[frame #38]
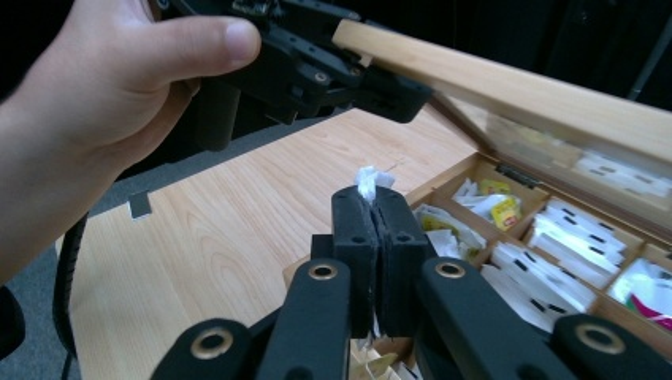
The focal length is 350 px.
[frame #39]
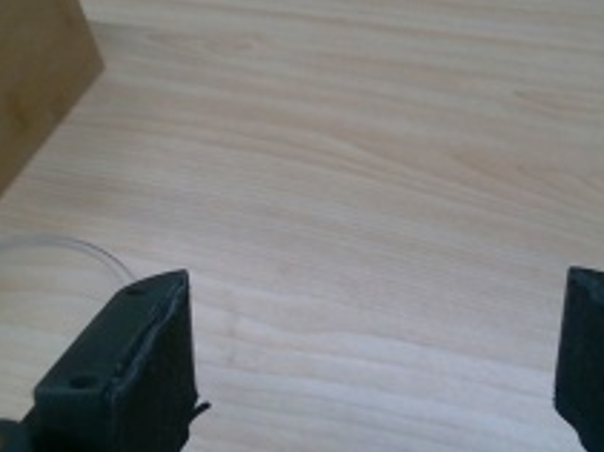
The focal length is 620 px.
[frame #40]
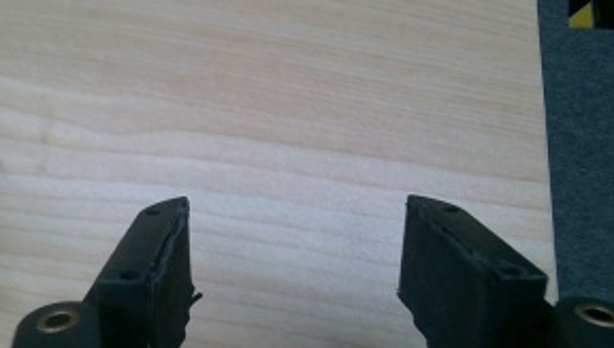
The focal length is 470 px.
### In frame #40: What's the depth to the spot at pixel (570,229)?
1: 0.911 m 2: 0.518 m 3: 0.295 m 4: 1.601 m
1

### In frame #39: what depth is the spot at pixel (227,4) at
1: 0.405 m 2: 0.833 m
1

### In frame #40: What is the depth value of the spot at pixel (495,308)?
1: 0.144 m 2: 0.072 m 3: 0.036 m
2

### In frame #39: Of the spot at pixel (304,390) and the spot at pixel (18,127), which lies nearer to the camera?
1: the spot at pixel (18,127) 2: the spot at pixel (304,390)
2

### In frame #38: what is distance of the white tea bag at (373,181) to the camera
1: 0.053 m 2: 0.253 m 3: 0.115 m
3

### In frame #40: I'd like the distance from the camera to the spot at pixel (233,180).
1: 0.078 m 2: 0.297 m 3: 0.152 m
3

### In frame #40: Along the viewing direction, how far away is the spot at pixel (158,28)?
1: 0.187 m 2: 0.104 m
1

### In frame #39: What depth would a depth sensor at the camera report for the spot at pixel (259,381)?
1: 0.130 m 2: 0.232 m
2

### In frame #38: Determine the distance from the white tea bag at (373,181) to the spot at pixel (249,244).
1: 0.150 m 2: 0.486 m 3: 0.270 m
3

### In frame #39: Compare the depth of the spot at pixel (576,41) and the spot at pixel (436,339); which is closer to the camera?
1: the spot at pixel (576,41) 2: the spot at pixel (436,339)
2

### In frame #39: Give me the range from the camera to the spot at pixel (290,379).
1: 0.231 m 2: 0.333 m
1

